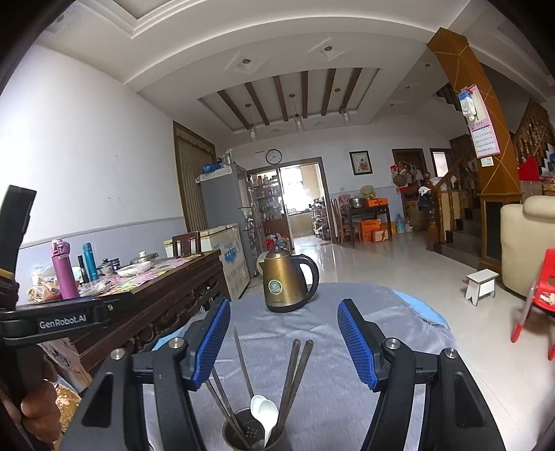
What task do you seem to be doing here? I seem to be reaching for the utensils in a dark cup on the table.
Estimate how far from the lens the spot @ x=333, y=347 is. About 0.47 meters.
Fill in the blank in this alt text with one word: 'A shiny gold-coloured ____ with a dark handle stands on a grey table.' Kettle
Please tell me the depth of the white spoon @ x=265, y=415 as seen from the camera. Somewhere near 0.20 meters.
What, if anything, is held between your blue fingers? Nothing, they're open
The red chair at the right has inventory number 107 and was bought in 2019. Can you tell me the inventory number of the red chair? The red chair's inventory number is 107.
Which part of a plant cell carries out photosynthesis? The chloroplast
